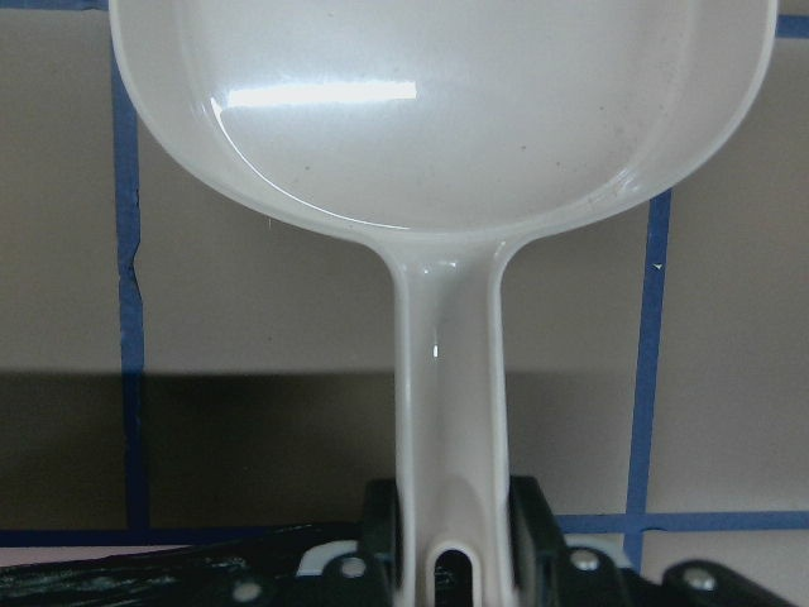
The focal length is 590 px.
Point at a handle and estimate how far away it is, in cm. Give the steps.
Pixel: (450, 385)
Edge pixels: (446, 244), (451, 548)
Size in the image = √((451 - 446)² + (548 - 244)²) = 304 px
Actual size ≈ 8.7 cm
Distance from the camera = focal length × actual size / size in the image = 590 × 8.7 / 304 = 16.9 cm
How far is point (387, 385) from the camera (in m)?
0.27
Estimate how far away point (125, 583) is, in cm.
23.6
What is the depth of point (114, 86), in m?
0.25
